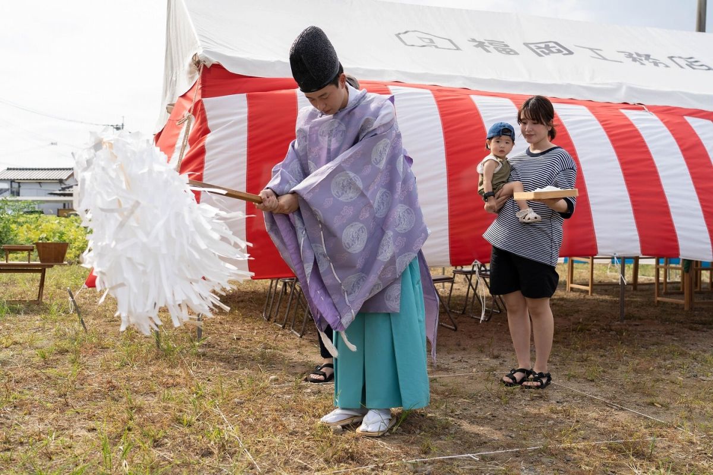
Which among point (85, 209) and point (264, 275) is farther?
point (264, 275)

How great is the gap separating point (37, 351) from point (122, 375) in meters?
0.68

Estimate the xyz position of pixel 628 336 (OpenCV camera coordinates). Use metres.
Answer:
(1.91, 0.70, 4.17)

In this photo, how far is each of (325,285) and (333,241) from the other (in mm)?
164

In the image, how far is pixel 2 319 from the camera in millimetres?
4234

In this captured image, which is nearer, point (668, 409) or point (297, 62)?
point (297, 62)

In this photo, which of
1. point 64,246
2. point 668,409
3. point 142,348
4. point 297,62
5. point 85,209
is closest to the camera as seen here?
point 85,209

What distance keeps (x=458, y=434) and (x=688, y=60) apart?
211 inches

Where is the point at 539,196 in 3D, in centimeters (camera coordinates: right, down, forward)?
(77, -17, 249)

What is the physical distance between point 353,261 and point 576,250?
2.18 metres

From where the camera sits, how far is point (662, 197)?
398 centimetres

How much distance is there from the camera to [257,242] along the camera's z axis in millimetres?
3455

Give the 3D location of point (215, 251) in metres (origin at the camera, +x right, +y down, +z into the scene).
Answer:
(-0.43, 0.04, 1.83)

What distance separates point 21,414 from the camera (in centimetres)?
231

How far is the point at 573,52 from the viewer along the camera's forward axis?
5418 mm

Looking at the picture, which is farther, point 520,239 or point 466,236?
point 466,236

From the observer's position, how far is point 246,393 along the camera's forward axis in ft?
8.55

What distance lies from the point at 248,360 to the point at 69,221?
8.91 m

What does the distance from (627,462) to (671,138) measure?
9.89 ft

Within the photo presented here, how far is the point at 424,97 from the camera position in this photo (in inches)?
159

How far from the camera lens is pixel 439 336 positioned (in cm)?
417

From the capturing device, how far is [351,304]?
2059 mm

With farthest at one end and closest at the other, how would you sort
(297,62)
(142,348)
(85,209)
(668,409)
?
(142,348), (668,409), (297,62), (85,209)
